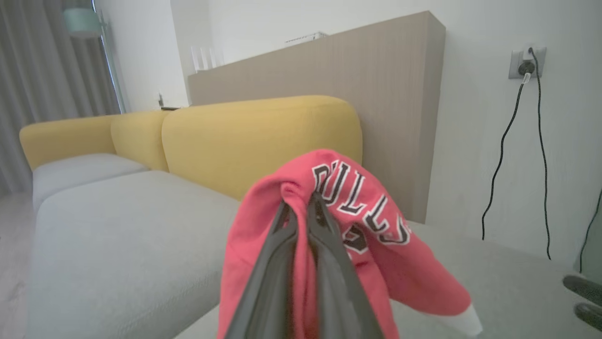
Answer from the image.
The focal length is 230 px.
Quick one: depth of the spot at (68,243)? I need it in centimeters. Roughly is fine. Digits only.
56
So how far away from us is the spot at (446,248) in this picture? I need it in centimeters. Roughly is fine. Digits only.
44
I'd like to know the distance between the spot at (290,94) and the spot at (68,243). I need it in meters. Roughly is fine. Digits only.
0.89
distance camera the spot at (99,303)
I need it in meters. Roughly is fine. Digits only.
0.38
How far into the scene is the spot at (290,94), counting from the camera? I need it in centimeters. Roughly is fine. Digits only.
102
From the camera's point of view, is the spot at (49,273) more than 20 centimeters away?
Yes
